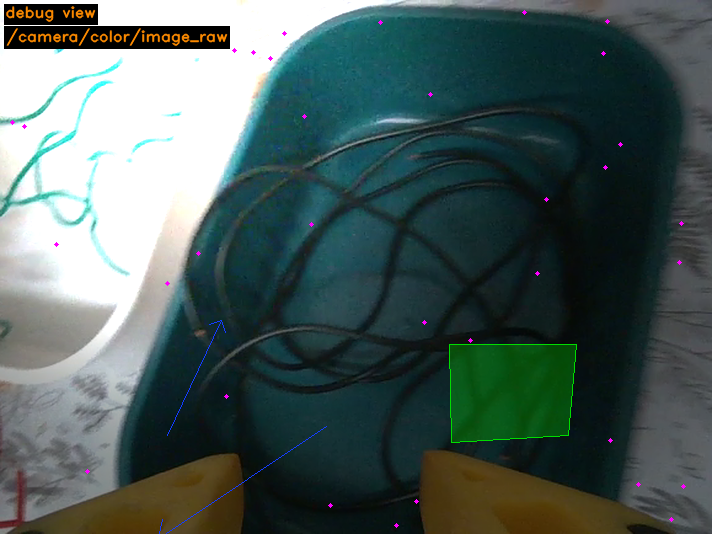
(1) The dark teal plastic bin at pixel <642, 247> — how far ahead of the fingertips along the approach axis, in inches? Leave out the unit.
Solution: 3.1
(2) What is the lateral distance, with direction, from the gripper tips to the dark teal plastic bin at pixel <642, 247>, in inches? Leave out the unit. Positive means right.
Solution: +4.1
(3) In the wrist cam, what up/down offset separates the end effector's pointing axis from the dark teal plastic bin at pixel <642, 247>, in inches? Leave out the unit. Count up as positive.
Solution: +0.8
